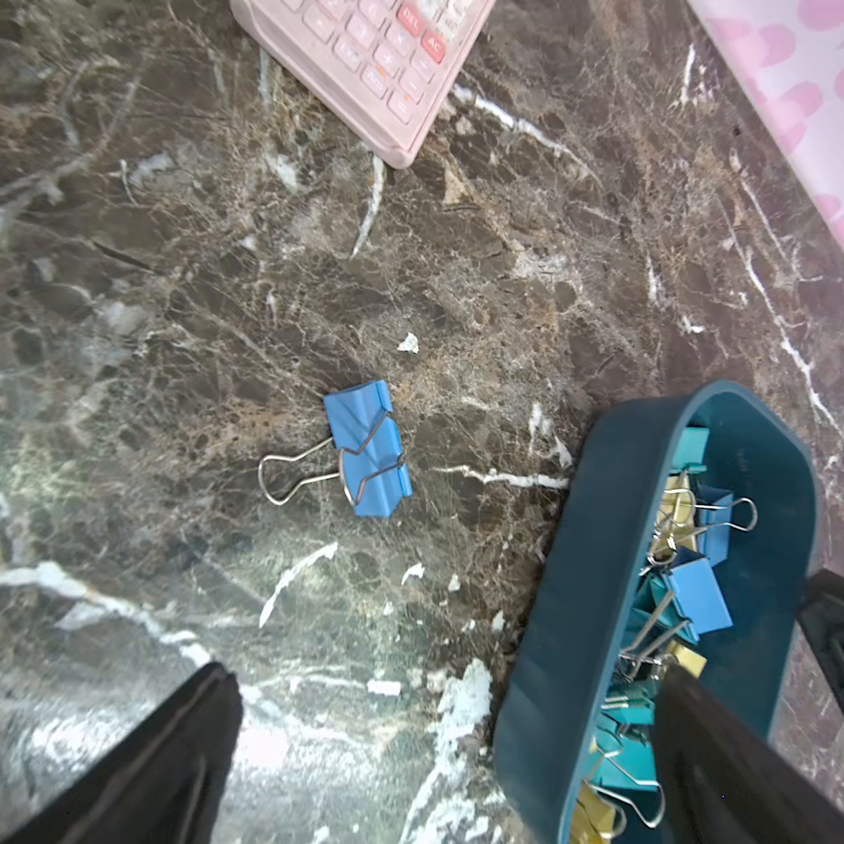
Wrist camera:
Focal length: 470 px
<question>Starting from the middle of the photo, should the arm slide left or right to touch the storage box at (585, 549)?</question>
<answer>right</answer>
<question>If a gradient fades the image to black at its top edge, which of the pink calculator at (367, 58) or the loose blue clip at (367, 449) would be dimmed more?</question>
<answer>the pink calculator</answer>
